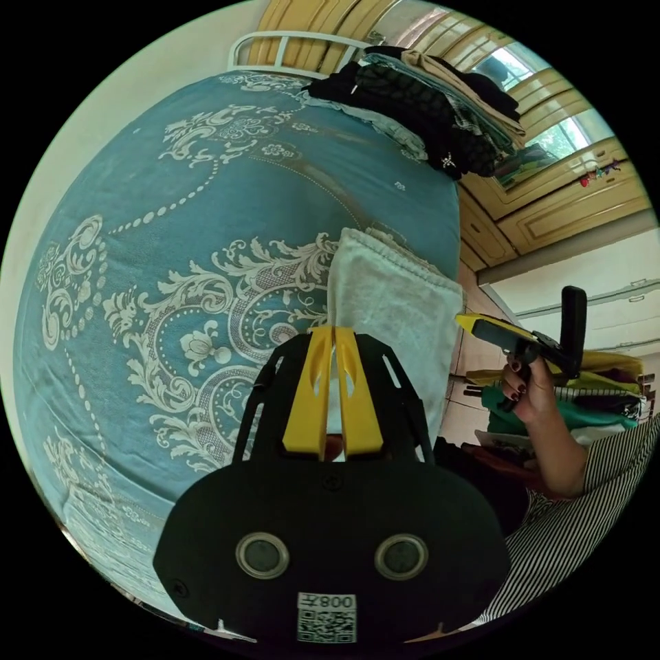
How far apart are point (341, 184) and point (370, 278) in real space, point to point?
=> 0.208 m.
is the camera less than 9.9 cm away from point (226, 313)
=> No.
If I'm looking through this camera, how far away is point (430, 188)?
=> 0.390 m.
